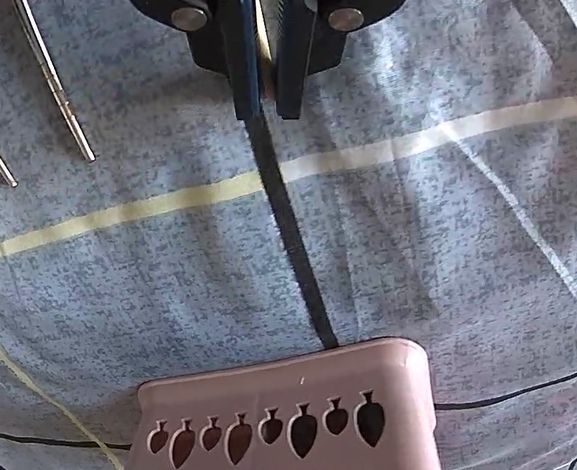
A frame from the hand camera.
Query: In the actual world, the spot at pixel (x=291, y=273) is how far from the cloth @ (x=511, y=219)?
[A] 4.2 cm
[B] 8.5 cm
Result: B
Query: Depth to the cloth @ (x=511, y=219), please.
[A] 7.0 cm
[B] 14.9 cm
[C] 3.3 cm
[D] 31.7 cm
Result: B
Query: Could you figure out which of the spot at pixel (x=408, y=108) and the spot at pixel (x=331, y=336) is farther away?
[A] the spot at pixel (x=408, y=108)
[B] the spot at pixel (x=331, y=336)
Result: B
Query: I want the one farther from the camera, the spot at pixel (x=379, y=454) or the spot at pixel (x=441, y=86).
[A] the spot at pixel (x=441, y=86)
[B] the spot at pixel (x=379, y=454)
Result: B
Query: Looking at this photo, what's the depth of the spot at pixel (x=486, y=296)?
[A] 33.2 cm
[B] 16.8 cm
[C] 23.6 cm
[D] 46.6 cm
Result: B
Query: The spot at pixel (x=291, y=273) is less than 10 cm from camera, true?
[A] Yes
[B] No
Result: B
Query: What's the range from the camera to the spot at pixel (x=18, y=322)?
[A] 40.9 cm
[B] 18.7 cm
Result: B
